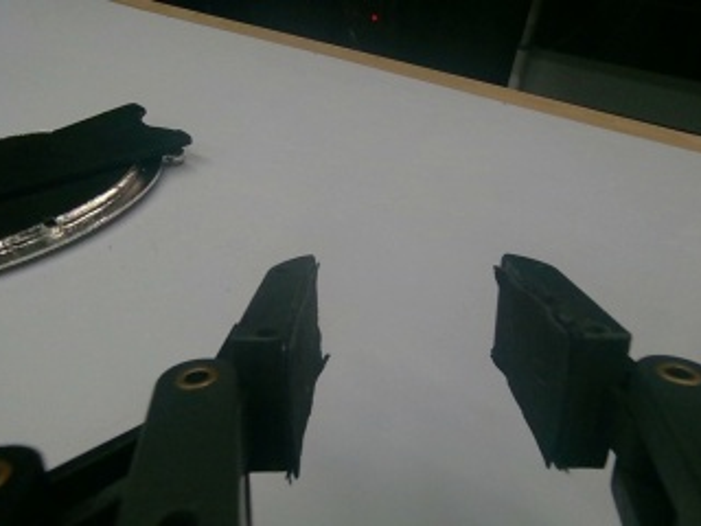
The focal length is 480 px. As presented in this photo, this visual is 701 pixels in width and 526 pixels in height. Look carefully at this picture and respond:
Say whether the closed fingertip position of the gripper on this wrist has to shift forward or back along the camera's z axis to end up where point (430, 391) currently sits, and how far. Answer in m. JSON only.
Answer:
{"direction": "forward", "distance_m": 0.077}

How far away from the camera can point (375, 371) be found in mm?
194

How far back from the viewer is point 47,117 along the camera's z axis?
337 mm

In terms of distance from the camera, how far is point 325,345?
203 mm

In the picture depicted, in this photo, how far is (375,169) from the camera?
0.32 metres

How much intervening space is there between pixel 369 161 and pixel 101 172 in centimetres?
16.3

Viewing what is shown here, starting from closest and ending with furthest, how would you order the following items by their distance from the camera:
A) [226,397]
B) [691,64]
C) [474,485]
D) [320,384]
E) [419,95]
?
1. [226,397]
2. [474,485]
3. [320,384]
4. [419,95]
5. [691,64]

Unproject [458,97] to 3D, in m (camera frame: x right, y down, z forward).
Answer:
(0.100, -0.152, 0.433)

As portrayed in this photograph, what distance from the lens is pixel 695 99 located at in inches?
57.46

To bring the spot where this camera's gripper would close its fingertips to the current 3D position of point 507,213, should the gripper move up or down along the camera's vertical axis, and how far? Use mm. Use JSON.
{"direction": "up", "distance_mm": 37}

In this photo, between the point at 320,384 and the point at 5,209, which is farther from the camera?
the point at 5,209

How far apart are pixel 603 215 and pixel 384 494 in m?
0.24

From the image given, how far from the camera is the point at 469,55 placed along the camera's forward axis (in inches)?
68.09

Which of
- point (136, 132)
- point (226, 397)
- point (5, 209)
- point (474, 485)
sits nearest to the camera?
point (226, 397)

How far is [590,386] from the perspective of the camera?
7.0 cm

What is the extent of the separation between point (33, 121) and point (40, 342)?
21.2 centimetres

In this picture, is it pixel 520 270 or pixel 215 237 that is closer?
pixel 520 270

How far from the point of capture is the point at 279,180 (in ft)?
0.98

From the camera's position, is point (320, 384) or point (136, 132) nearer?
point (320, 384)

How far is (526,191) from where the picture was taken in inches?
12.39

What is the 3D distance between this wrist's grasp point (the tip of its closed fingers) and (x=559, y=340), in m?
0.04

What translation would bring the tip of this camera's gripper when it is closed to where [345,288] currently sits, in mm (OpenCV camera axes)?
(-15, 6, 118)

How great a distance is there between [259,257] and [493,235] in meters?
0.13

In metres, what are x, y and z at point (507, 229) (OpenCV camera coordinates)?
(0.093, -0.020, 0.280)

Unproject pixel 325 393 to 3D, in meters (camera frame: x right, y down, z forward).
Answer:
(-0.009, 0.050, 0.185)

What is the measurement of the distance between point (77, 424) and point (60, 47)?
41.3 centimetres

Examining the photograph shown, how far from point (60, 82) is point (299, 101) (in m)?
0.19
